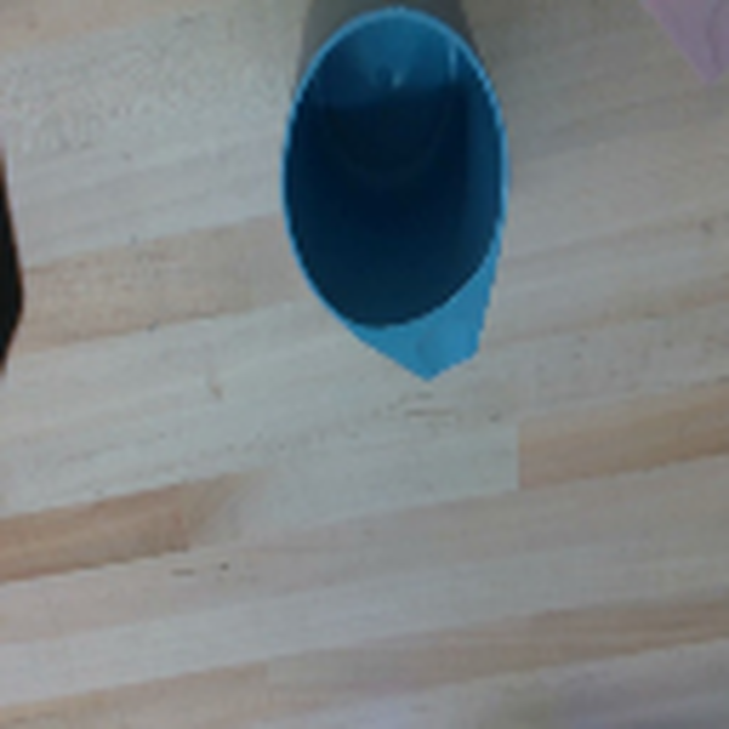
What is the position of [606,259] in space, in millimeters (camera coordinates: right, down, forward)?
(125, -40, 367)

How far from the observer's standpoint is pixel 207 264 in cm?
36.9

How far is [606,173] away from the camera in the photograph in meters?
0.351

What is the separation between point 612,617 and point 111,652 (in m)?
0.324

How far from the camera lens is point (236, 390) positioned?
395 millimetres

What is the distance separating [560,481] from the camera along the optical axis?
41.7cm

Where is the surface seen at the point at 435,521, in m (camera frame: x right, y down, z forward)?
(0.043, 0.072, 0.427)

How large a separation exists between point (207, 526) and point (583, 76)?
0.922ft

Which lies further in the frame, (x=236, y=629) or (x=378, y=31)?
(x=236, y=629)

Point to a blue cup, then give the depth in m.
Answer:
(401, 179), 0.349 m

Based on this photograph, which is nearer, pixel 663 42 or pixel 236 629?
pixel 663 42

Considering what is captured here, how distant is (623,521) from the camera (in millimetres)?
427

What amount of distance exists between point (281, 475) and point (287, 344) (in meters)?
0.065

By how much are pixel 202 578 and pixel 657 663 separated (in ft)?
0.982

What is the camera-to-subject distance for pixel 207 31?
0.328m

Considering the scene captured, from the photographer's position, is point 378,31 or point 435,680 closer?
point 378,31

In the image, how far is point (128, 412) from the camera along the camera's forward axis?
15.76 inches

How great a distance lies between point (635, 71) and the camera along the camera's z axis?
0.334m
